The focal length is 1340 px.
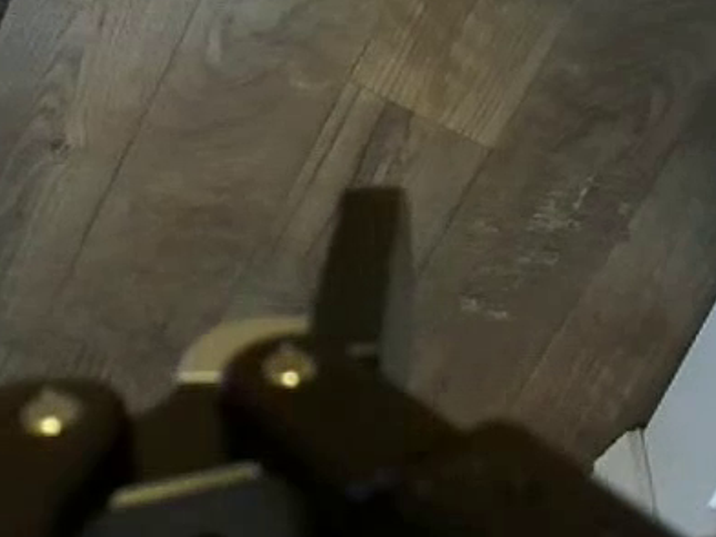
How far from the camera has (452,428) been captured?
10.3cm

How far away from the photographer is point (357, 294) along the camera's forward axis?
0.132 m

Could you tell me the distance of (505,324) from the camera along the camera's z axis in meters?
1.360

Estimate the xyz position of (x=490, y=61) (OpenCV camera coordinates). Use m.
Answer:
(0.123, -0.193, 1.231)

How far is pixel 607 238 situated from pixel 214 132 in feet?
1.289

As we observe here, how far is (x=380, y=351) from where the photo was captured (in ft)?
0.417

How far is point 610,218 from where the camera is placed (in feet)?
4.244

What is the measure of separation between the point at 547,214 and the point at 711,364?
0.213 meters

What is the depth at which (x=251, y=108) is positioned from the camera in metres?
1.276

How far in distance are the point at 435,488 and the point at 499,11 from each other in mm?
1148

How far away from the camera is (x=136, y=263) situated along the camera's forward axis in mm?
1365

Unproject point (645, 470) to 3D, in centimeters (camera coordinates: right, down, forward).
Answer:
(28.7, 20.1, 133.7)

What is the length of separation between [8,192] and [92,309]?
144 mm

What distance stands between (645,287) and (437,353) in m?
0.222

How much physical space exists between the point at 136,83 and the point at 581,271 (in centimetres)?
46.6

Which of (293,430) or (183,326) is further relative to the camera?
(183,326)

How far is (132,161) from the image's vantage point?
1.315m

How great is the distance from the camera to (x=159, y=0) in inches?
48.70

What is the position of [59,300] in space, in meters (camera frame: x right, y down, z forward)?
(-0.292, 0.028, 1.394)

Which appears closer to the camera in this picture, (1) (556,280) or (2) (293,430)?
(2) (293,430)
